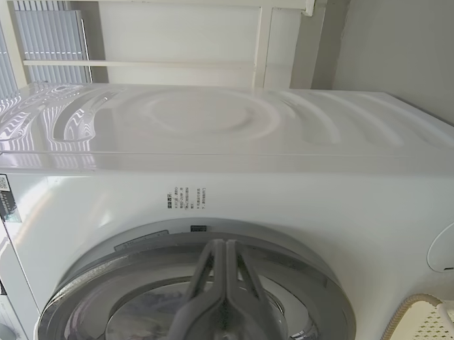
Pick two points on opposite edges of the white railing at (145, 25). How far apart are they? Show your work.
Real span ≈ 74.7 cm
Endpoints: (0, 25), (270, 25)
Span in pixels = 270 − 0 = 270 px
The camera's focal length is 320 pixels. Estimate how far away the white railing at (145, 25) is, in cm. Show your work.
Distance = focal length × real span / span in pixels = 320 × 74.7 / 270 = 88.5 cm
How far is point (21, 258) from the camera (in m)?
0.379
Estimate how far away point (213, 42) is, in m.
1.001
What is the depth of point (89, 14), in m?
0.926
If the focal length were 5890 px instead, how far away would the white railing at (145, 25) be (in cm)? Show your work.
Distance = focal length × real span / span in pixels = 5890 × 74.7 / 270 = 1629.6 cm
